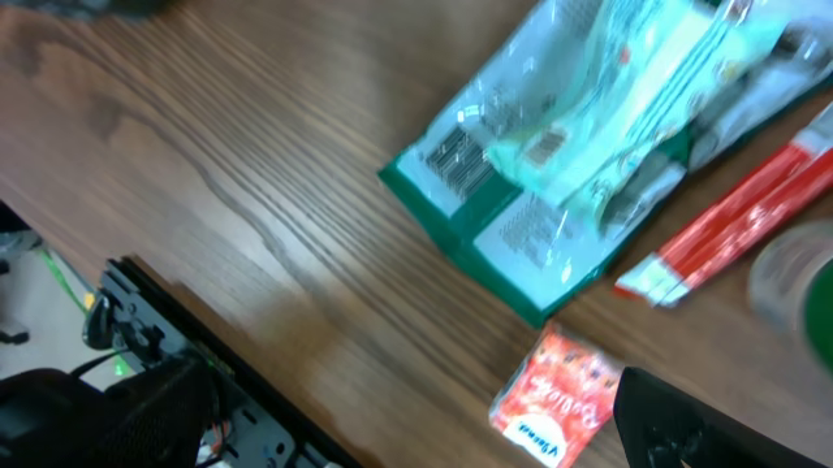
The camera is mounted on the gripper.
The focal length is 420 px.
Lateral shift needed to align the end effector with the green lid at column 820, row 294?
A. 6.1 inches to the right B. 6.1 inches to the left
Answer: A. 6.1 inches to the right
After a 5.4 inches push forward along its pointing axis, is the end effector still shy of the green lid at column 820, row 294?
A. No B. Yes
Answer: A. No
